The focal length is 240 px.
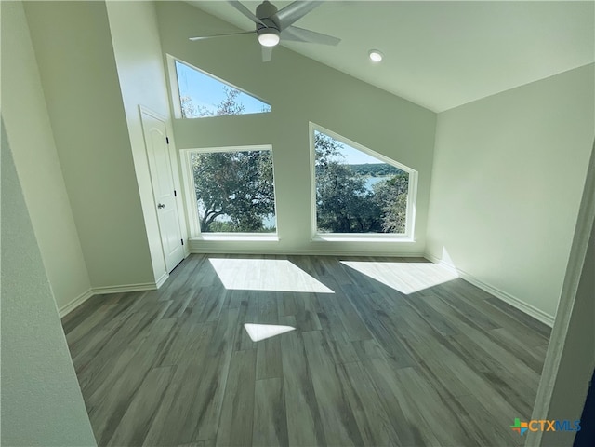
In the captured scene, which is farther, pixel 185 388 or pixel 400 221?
pixel 400 221

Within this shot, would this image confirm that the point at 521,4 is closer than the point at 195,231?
Yes

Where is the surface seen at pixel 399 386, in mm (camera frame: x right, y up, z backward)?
(674, -1075, -1613)

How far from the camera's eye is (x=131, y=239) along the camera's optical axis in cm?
286

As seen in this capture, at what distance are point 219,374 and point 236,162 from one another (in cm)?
305

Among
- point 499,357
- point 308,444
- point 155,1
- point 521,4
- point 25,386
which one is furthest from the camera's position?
point 155,1

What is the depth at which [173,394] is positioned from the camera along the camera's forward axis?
159 cm

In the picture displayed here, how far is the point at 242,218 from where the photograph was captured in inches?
165

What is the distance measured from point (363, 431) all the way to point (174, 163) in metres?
3.90

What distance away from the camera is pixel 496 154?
2547 mm

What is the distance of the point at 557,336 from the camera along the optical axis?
0.52 meters

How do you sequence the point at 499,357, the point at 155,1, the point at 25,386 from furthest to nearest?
the point at 155,1 > the point at 499,357 > the point at 25,386

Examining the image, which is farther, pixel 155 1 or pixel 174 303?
pixel 155 1

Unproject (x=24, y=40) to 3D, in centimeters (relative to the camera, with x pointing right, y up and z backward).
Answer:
(-255, 171, -228)

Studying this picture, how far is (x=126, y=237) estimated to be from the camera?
2.85m

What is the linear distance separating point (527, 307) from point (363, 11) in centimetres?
312

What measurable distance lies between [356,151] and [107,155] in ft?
10.3

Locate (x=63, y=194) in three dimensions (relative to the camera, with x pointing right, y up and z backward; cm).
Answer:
(-253, 32, -264)

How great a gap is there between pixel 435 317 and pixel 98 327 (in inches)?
126

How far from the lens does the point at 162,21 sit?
3383 millimetres

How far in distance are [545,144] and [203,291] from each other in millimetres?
3680

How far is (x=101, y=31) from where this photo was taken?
240 cm

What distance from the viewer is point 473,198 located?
2.86 m
